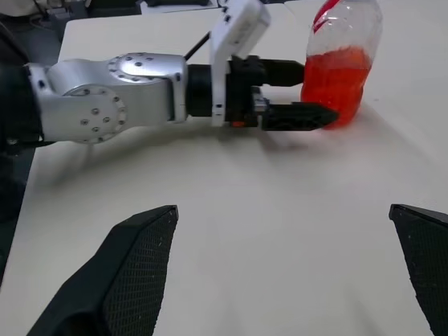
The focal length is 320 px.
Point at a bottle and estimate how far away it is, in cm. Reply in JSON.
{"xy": [347, 27], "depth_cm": 28.0}
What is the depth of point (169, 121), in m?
0.303
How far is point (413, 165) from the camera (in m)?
0.319
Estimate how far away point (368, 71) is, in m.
0.313
